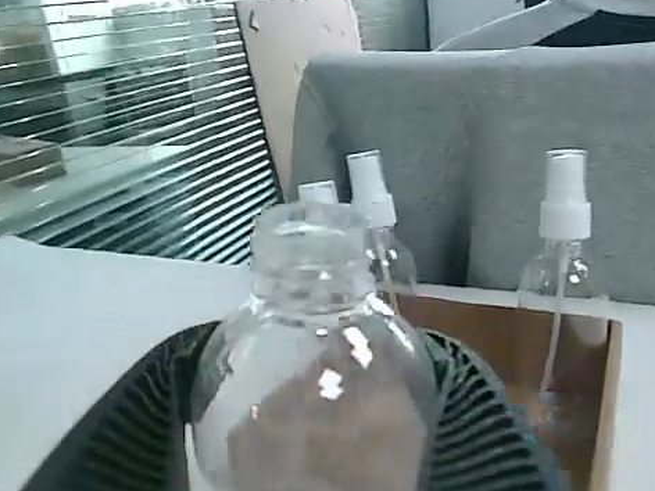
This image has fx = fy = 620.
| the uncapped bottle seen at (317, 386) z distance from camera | 101 mm |
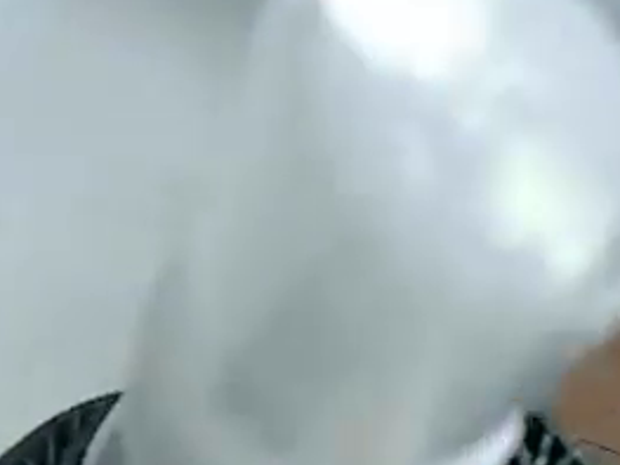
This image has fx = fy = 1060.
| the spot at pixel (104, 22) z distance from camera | 493 mm |
